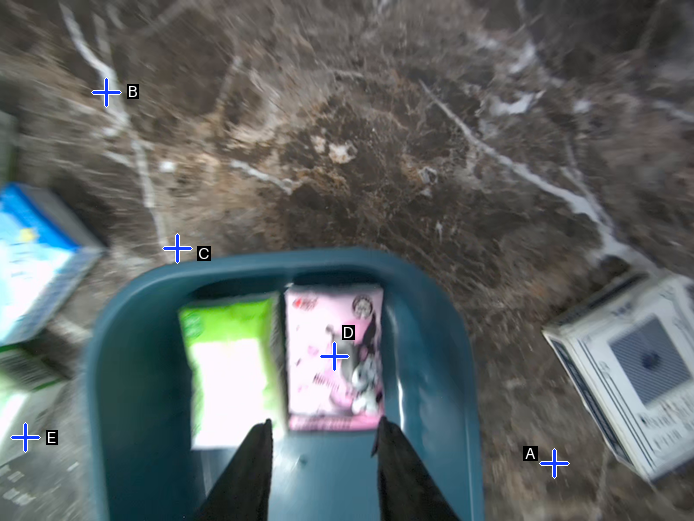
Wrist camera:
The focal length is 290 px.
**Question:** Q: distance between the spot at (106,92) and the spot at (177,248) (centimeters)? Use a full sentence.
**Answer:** The distance from the spot at (106,92) to the spot at (177,248) is 10.3 centimetres.

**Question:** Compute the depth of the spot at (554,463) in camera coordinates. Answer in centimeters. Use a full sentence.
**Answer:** The range from the camera to the spot at (554,463) is 19.3 centimetres.

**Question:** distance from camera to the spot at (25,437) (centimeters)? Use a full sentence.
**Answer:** From where the picture was taken, the spot at (25,437) is about 16.4 centimetres away.

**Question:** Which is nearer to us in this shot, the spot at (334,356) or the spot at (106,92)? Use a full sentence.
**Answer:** Depth-wise, of the spot at (334,356) and the spot at (106,92), the nearer is the spot at (334,356).

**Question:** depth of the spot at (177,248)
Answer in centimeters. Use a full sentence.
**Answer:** The spot at (177,248) has a depth from the camera of 17.8 centimetres.

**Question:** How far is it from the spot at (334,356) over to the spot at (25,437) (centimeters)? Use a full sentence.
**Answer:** The estimated distance from the spot at (25,437) to the spot at (334,356) is 20.5 centimetres.

